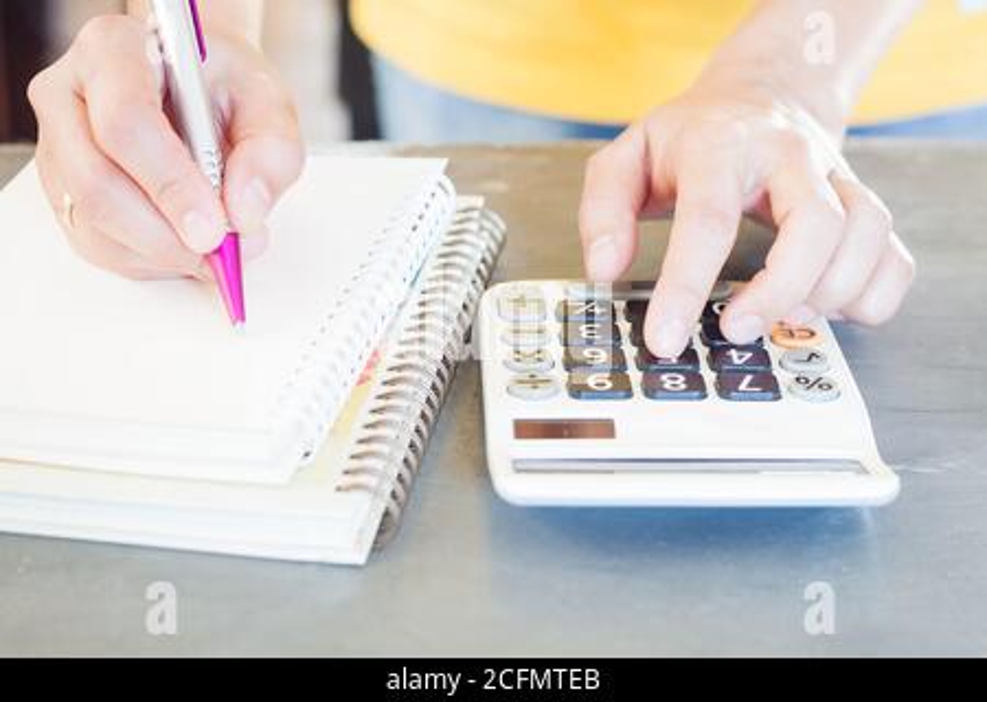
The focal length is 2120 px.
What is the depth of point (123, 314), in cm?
65.4
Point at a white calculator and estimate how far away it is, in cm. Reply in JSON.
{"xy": [665, 409], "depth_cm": 63.4}
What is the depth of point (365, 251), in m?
0.688
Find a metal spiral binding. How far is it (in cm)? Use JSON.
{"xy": [422, 365], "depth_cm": 66.2}
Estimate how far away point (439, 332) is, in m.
0.683
